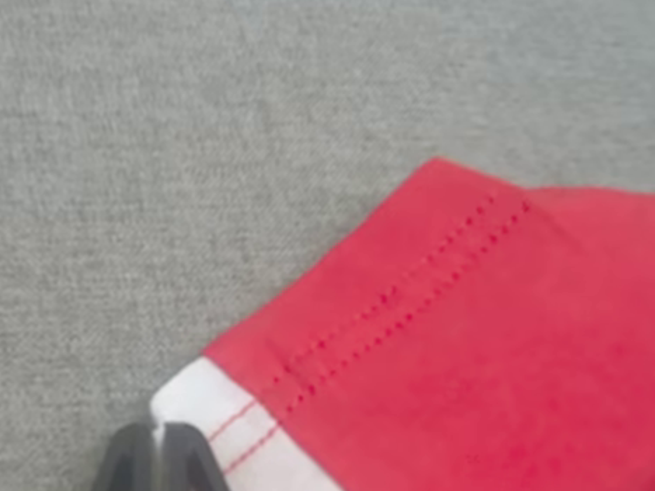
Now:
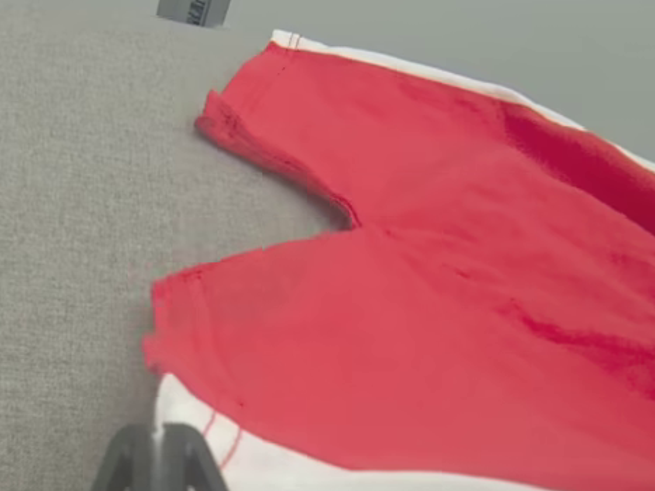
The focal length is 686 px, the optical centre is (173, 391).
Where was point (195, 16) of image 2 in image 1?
out of view
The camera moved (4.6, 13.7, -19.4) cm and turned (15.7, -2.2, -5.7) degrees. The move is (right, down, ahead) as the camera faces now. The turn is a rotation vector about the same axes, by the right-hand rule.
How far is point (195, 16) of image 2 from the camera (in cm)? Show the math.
In image 1: out of view, so can't triangulate
Depth by eye ≈ 67.5 cm
